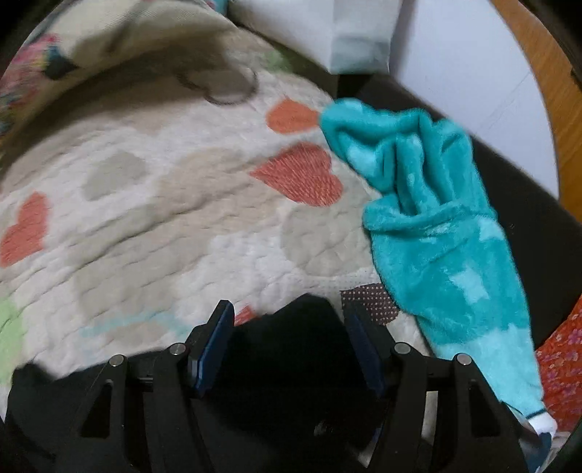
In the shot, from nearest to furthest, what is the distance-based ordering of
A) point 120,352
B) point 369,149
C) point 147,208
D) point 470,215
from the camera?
point 120,352 < point 147,208 < point 470,215 < point 369,149

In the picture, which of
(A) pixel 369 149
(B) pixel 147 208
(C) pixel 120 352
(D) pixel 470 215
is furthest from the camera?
(A) pixel 369 149

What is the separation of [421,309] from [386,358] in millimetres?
147

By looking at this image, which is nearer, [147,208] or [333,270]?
[147,208]

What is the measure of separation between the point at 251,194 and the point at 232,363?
0.479 feet

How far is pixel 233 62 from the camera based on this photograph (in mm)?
262

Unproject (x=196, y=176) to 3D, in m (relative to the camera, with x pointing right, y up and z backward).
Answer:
(-0.088, 0.064, -0.190)

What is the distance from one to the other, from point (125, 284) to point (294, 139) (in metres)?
0.228

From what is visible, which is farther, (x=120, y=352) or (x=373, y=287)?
(x=373, y=287)

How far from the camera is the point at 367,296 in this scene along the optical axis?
0.204 m

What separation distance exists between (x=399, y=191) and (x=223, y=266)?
0.655 ft

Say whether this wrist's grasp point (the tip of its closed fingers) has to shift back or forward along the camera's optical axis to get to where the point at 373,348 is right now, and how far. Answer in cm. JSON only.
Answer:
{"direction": "back", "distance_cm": 5.4}

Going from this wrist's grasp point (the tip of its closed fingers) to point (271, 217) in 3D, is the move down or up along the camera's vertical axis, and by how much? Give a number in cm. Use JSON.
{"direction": "up", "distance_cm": 6.0}

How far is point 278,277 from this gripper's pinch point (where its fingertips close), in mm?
56

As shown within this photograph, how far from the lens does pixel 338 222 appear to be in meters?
0.223

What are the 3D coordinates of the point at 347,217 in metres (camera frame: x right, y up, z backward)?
(0.060, 0.030, -0.229)

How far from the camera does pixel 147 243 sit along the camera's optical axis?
0.511 feet

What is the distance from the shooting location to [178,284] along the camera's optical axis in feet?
0.509

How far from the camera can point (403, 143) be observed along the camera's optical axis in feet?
0.673

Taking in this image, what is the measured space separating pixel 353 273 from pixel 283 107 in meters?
0.239

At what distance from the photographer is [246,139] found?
225 millimetres

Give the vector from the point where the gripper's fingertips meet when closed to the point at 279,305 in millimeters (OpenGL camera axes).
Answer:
(-8, -14, -46)

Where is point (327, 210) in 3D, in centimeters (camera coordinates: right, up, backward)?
(3.8, 3.6, -22.5)

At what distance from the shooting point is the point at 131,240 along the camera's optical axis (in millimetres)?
151

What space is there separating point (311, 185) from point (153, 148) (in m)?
0.175

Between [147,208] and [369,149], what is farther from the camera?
[369,149]

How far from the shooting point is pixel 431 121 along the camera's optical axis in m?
0.202
